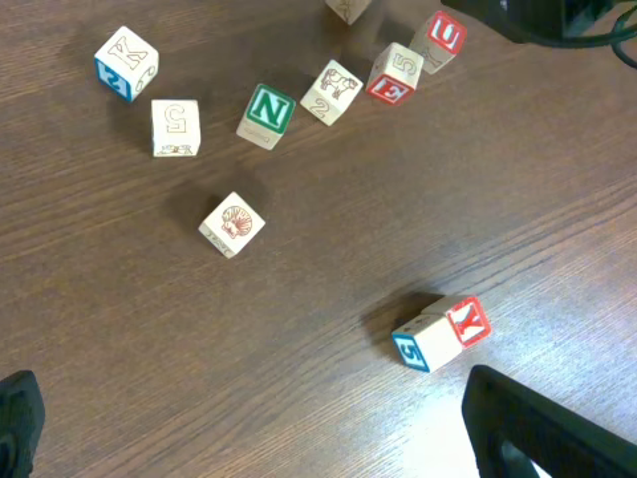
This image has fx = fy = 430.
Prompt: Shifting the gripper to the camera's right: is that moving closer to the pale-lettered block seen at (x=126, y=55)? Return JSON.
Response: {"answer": "no"}

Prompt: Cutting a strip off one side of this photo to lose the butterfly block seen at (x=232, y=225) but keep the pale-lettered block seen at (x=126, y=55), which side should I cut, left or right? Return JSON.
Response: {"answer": "right"}

